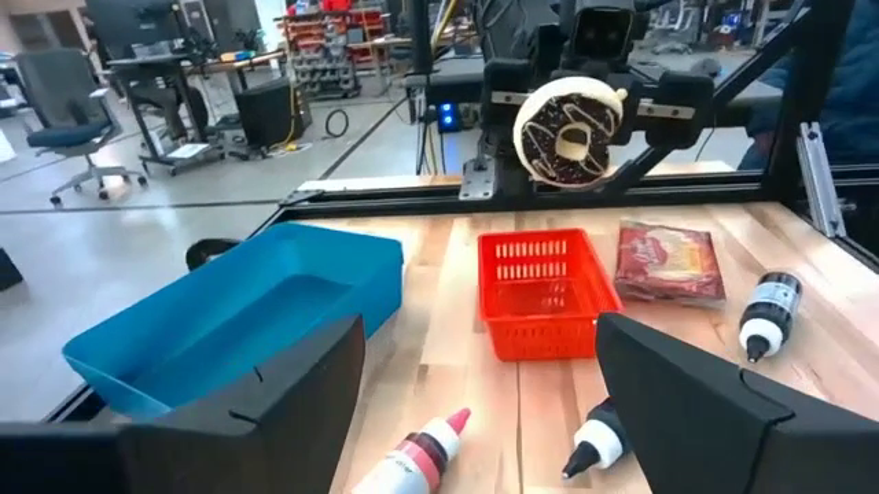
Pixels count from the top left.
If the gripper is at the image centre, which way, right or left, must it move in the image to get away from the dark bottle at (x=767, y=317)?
left
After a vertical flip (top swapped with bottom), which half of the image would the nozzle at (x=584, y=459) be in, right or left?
right
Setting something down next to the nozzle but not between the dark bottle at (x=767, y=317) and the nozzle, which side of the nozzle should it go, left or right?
left
